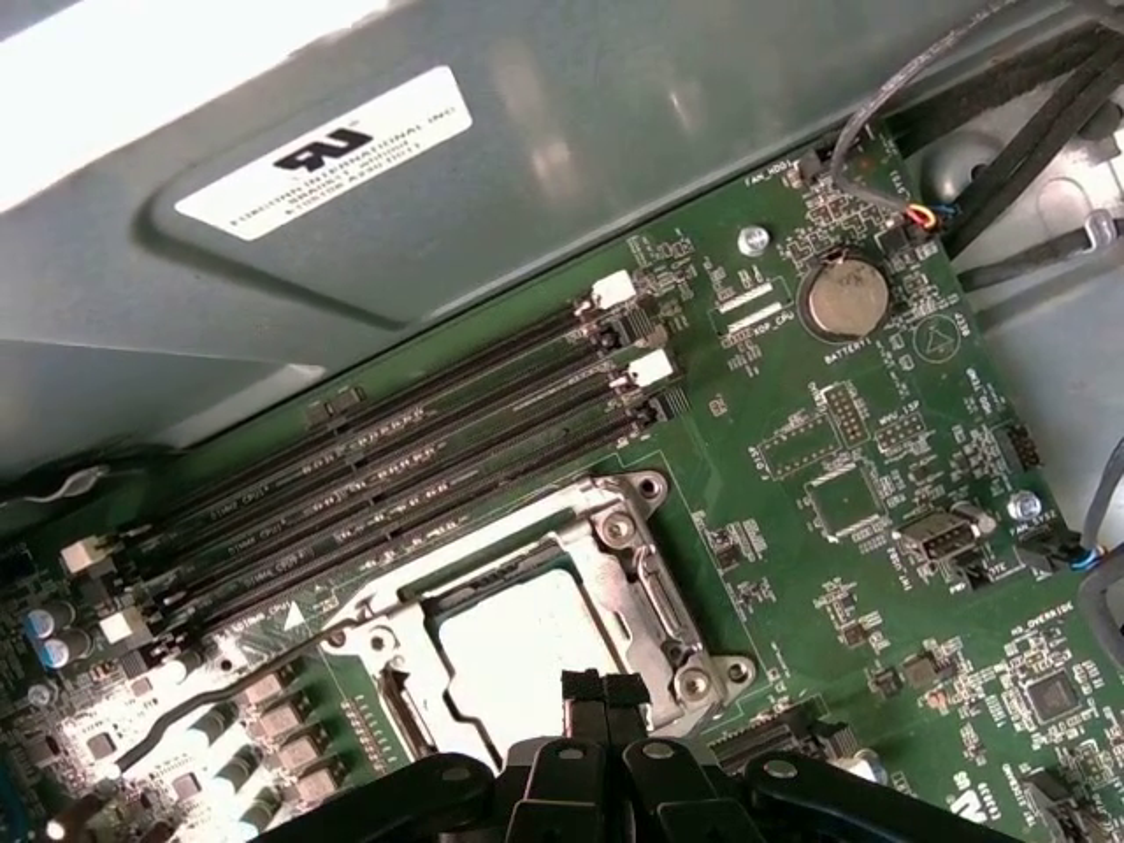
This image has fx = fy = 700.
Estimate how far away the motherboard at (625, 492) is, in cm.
18.8
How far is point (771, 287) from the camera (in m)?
0.18
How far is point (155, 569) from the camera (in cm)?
18.4
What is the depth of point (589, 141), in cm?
10.7
